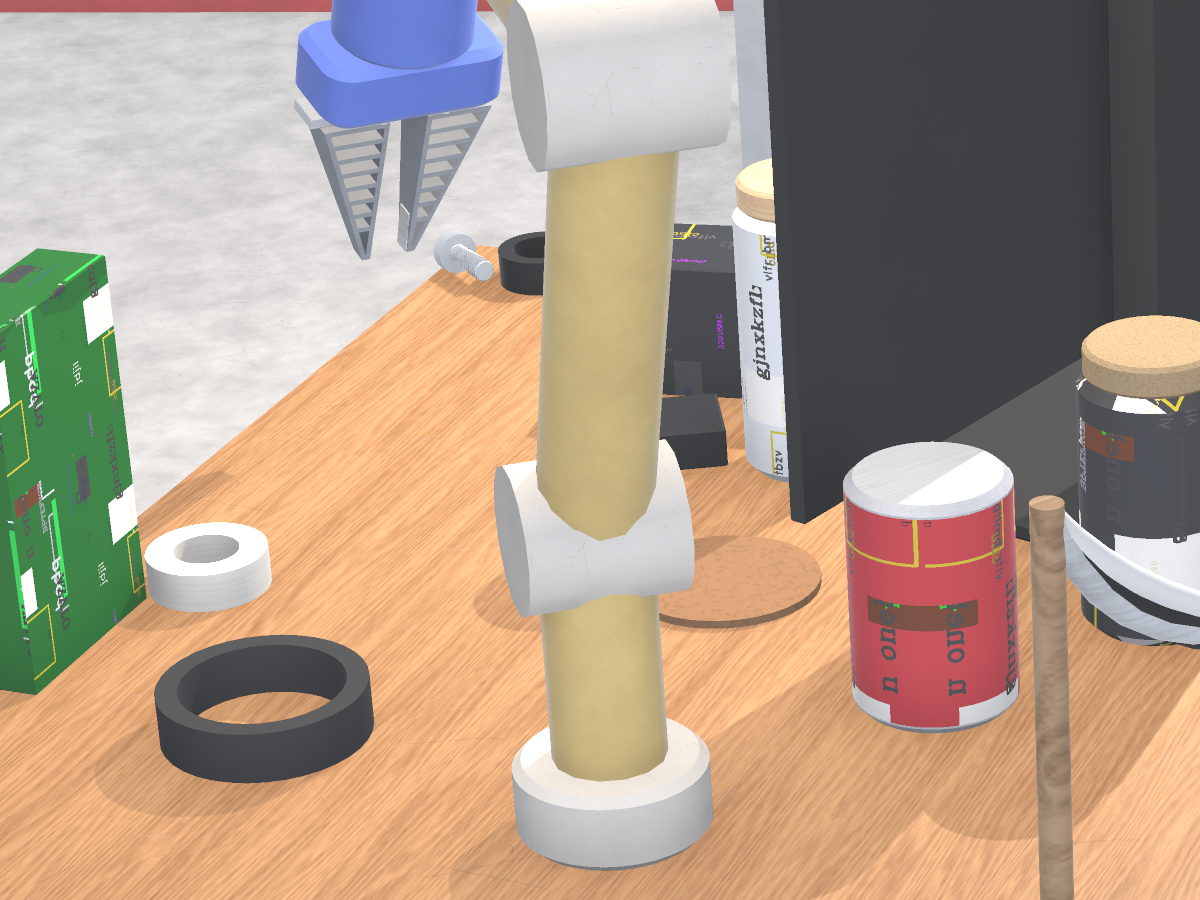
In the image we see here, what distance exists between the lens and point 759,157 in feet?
13.936

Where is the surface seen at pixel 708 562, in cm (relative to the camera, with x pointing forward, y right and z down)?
(204.2, 5.1, 5.3)

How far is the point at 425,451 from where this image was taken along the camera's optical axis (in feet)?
7.189

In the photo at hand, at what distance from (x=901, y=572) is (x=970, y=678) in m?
0.060

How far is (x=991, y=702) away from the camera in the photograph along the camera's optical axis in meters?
1.877

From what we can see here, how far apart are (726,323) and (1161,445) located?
370 millimetres

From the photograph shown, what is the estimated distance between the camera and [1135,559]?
6.297 ft

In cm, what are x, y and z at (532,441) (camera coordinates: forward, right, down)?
(219.4, -3.4, -0.4)

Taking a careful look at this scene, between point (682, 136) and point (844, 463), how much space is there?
1.253 feet

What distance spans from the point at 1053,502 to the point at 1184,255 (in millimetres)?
566

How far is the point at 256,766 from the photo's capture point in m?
1.876

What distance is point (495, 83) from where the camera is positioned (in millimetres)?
2129

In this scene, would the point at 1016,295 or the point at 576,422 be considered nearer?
the point at 576,422

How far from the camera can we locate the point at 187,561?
6.799 feet

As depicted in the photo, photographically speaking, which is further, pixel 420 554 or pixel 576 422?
pixel 420 554

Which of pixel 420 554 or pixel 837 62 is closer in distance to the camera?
pixel 837 62

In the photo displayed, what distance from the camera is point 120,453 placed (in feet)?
6.614
